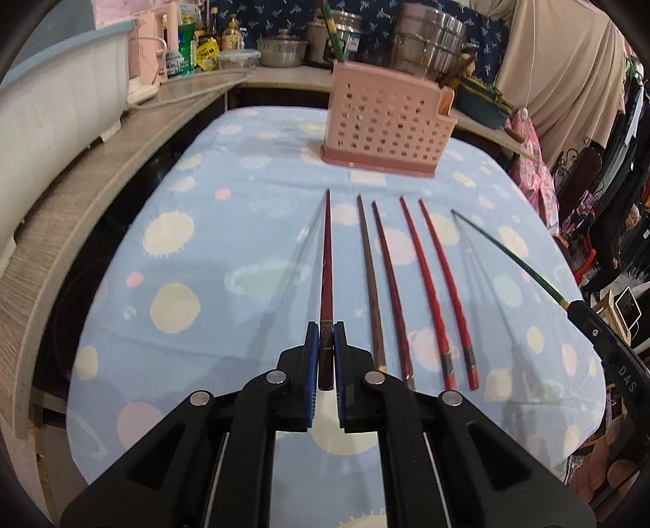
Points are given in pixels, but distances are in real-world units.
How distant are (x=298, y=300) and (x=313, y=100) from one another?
2.051 ft

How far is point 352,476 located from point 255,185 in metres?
0.306

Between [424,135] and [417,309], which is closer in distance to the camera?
[417,309]

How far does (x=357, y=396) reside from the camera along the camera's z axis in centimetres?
7.3

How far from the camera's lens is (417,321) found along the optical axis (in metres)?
0.203

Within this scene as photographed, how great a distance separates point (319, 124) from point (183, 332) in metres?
0.424

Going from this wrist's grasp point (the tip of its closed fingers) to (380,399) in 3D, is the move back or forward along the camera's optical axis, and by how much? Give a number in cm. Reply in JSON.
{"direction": "back", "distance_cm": 6.1}

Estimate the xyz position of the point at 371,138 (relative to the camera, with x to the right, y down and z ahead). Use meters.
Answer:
(0.062, -0.170, 0.306)

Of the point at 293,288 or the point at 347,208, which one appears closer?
the point at 293,288

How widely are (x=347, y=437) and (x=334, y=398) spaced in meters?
0.031

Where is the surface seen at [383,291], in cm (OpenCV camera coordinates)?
(5.1, 2.5, 21.8)

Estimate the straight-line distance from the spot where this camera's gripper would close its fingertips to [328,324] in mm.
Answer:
3

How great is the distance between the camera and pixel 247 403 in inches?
2.47

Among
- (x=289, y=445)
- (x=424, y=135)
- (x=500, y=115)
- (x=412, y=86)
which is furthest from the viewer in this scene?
(x=500, y=115)

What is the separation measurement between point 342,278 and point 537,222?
1.413 ft

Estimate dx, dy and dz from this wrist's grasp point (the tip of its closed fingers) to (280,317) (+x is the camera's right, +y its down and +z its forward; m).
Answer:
(-0.035, 0.007, 0.059)

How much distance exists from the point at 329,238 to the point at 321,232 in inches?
0.65

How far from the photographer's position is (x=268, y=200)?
269 mm

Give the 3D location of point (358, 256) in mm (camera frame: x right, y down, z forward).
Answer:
(31, -7, 237)

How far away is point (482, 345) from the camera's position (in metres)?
0.194

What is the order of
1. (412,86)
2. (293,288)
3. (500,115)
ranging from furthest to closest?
(500,115) > (412,86) > (293,288)

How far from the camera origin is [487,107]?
0.602m

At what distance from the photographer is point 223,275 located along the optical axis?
0.670 feet

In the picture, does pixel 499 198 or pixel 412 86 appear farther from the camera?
pixel 499 198

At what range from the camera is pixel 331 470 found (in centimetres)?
12.4

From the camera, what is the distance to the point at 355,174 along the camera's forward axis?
0.324 m

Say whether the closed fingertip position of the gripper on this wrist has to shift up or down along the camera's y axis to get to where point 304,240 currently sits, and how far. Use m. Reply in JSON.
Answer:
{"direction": "up", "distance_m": 0.057}
